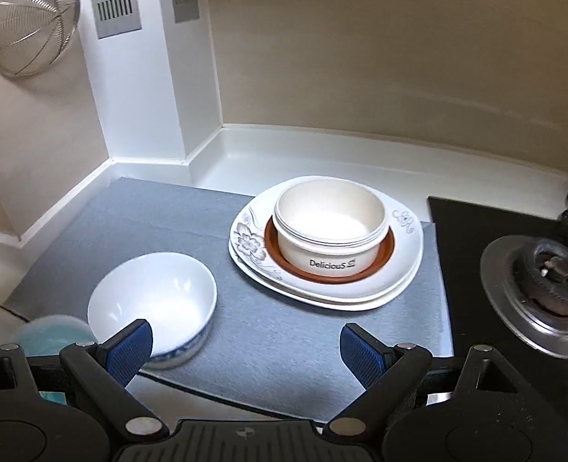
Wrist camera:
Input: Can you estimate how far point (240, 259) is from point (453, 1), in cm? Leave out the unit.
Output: 48.0
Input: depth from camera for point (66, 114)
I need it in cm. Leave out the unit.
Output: 40.1
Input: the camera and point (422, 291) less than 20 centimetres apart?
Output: No
